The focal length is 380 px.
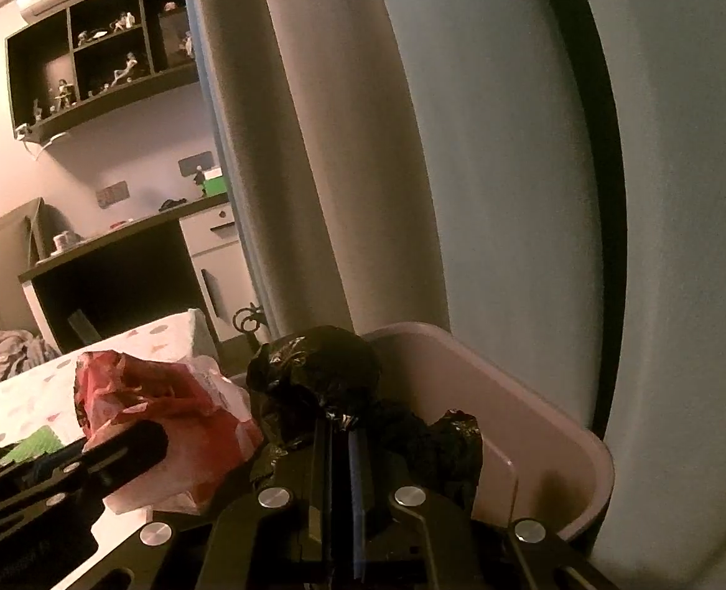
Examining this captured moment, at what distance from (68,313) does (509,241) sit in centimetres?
172.8

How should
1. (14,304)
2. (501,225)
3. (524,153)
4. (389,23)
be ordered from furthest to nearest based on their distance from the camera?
(14,304)
(389,23)
(501,225)
(524,153)

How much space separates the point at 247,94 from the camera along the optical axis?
0.347 m

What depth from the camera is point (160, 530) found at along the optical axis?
60 mm

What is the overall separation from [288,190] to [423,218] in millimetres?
166

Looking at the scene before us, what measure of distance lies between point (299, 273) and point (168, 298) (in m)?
1.223

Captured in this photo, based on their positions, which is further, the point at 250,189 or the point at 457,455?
the point at 250,189

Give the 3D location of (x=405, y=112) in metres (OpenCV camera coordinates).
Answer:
(0.033, -0.133, 0.258)

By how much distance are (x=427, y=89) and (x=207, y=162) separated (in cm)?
178.6

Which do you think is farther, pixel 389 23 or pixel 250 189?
pixel 250 189

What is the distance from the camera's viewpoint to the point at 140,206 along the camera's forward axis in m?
1.641

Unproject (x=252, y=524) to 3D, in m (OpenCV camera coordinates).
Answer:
(-0.022, 0.046, 0.066)

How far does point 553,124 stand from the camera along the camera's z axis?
14.0cm

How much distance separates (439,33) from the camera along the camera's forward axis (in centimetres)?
17.4

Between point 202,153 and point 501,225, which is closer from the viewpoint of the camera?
point 501,225

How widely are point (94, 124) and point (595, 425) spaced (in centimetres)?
211.4

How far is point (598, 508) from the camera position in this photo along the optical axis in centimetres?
12.8

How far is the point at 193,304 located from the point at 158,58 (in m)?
1.116

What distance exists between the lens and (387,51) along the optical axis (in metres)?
0.242

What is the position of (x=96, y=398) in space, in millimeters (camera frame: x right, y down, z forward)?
(-109, 40, 126)

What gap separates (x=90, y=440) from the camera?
0.373 feet

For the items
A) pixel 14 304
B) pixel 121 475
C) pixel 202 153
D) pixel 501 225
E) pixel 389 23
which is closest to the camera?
pixel 121 475

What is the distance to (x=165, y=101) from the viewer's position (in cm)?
153.9
